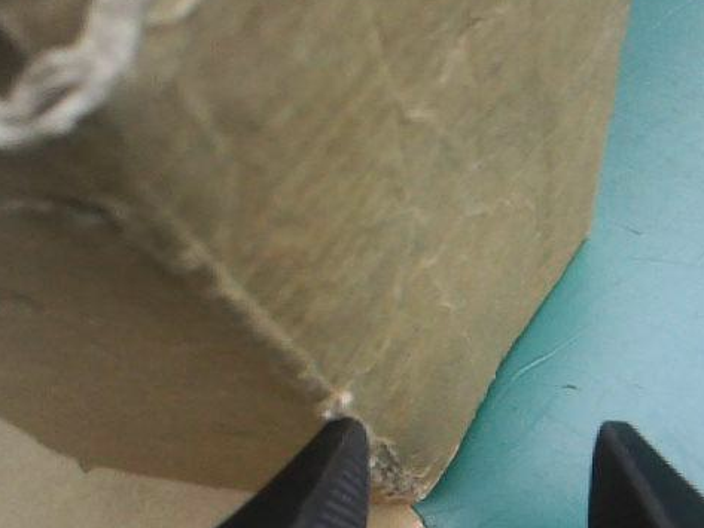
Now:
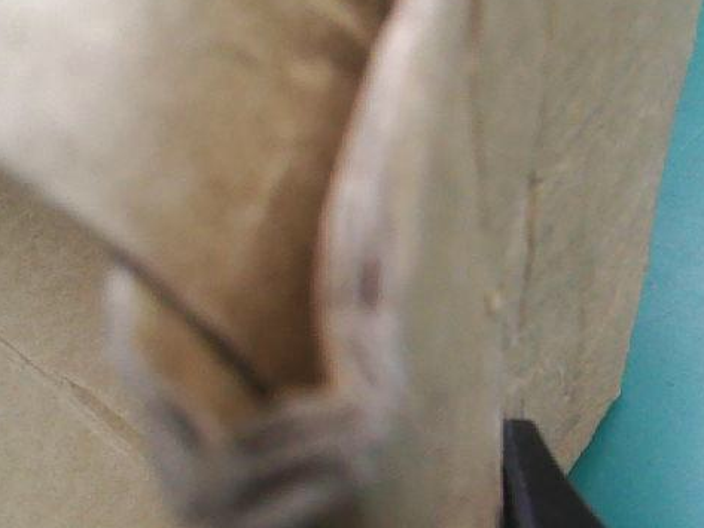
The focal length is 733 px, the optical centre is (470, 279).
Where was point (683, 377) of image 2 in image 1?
[650, 227]
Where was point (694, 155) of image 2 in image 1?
[667, 32]
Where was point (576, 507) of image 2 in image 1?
on the gripper
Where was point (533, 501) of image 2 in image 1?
on the gripper
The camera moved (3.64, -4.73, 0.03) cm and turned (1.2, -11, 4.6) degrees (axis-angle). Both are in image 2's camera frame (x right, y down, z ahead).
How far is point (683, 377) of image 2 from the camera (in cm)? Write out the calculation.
Match in image 1: (650, 227)
Lens distortion: small
Without the rotation = (650, 227) rotated by (-1.2, 11, -4.6) degrees = (803, 218)
Disparity in y = 218 − 377 = -159 px
Pixels from centre = 218 − 279 = -61 px
Depth = (focal length × move down − pixels from centre × move ahead) ÷ disparity = (733 × (-4.73) − (-61) × 0.03) ÷ (-159) = (-3467.09 − (-1.83)) ÷ (-159) = -3465.26 ÷ (-159) = 21.8 cm
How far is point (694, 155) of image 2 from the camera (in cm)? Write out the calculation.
Match in image 1: (667, 32)
Lens distortion: small
Without the rotation = (667, 32) rotated by (-1.2, 11, -4.6) degrees = (804, 10)
Disparity in y = 10 − 155 = -145 px
Pixels from centre = 10 − 279 = -269 px
Depth = (focal length × move down − pixels from centre × move ahead) ÷ disparity = (733 × (-4.73) − (-269) × 0.03) ÷ (-145) = (-3467.09 − (-8.07)) ÷ (-145) = -3459.02 ÷ (-145) = 23.9 cm
